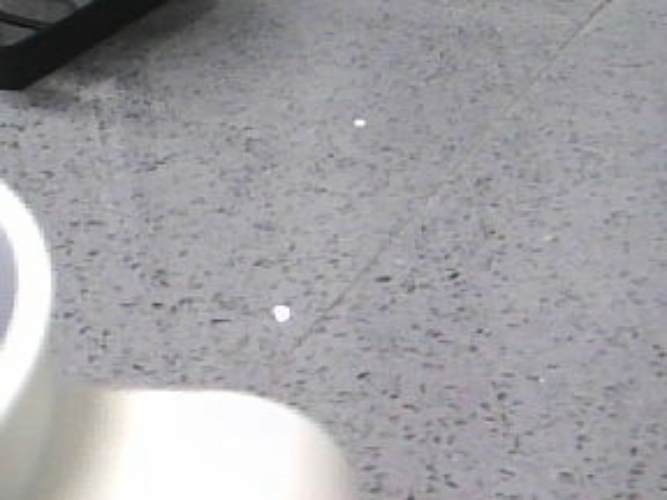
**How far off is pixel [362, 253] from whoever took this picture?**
About 27.7 centimetres.

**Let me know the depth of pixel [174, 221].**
28.8 centimetres or so.

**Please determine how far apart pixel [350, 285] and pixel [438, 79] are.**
Roughly 12.3 centimetres in a straight line.

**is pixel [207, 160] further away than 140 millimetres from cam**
Yes

